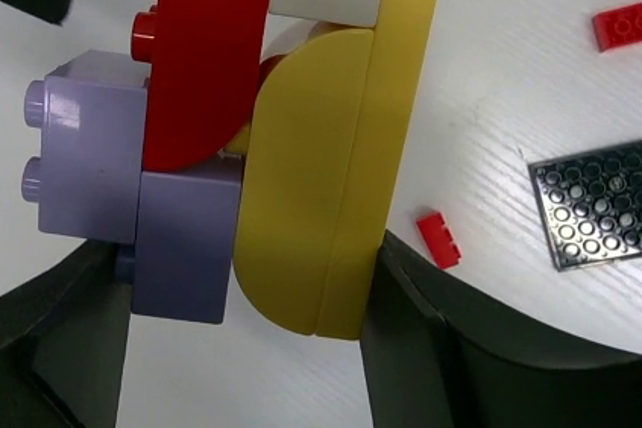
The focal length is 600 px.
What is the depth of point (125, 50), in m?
0.32
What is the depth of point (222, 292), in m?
0.12
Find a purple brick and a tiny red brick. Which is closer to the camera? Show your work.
Purple brick: pixel (188, 208), depth ≈ 11.4 cm
Tiny red brick: pixel (633, 23), depth ≈ 24.8 cm
Compare the depths: 11.4 < 24.8
Closer to the camera: purple brick
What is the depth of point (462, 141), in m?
0.27
